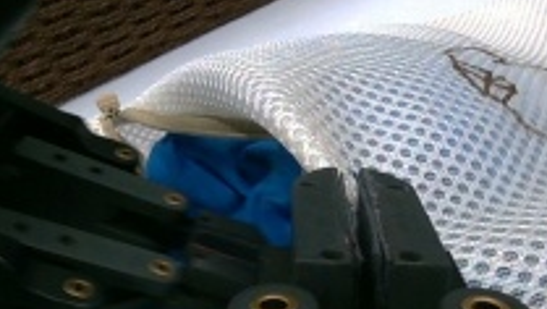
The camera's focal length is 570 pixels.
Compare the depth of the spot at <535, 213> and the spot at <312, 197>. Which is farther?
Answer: the spot at <535, 213>
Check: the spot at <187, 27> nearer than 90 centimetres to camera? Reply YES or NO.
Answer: YES
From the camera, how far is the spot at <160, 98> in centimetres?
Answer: 20.0 centimetres
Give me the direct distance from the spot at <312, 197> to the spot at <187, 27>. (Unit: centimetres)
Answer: 31.6 centimetres
